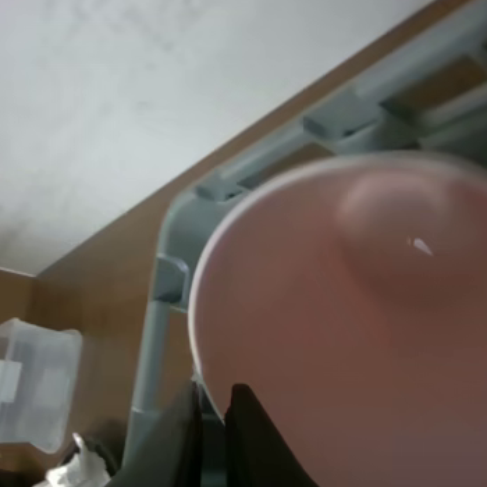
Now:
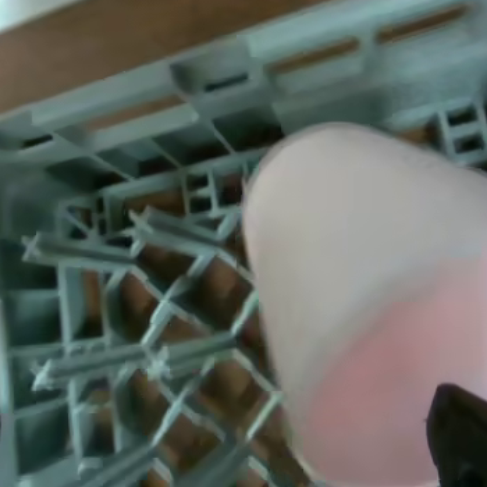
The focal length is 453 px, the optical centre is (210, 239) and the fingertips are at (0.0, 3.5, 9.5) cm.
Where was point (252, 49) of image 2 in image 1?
[358, 90]
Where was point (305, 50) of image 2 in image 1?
[412, 81]
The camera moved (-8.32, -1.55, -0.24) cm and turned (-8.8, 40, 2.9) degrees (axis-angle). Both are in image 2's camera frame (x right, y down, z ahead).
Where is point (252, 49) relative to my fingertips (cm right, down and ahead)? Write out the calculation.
Same point in image 1: (358, 90)
Lens distortion: small
With the camera's turn undone = (358, 90) rotated by (8.8, -40, -2.9) degrees = (15, 0)
Disparity in x = 15 − 252 = -237 px
Pixels from centre = 15 − 210 = -195 px
Depth = (focal length × move right − pixels from centre × move ahead) / disparity = (453 × (-8.32) − (-195) × (-0.24)) / (-237) = (-3768.96 − 46.8) / (-237) = -3815.76 / (-237) = 16.1 cm
Right of the camera = (x − centre x) × depth / focal length = (252 − 210) × 16.1 / 453 = 1.5 cm
Down from the camera = (y − centre y) × depth / focal length = (49 − 239) × 16.1 / 453 = -6.8 cm
Offset = (right, down, depth) − fingertips = (1.5, -6.8, 16.1) − (0.0, 3.5, 9.5) = (1.5, -10.3, 6.6) cm
Between the fingers? no
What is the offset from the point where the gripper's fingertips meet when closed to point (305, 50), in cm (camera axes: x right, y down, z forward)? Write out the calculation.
Same point in image 1: (412, 81)
Lens distortion: small
With the camera's turn undone = (412, 81) rotated by (8.8, -40, -2.9) degrees = (72, 3)
Disparity in x = 72 − 305 = -233 px
Pixels from centre = 72 − 210 = -138 px
Depth = (focal length × move right − pixels from centre × move ahead) / disparity = (453 × (-8.32) − (-138) × (-0.24)) / (-233) = (-3768.96 − 33.12) / (-233) = -3802.08 / (-233) = 16.3 cm
Right of the camera = (x − centre x) × depth / focal length = (305 − 210) × 16.3 / 453 = 3.4 cm
Down from the camera = (y − centre y) × depth / focal length = (50 − 239) × 16.3 / 453 = -6.8 cm
Offset = (right, down, depth) − fingertips = (3.4, -6.8, 16.3) − (0.0, 3.5, 9.5) = (3.4, -10.3, 6.8) cm
Between the fingers? no
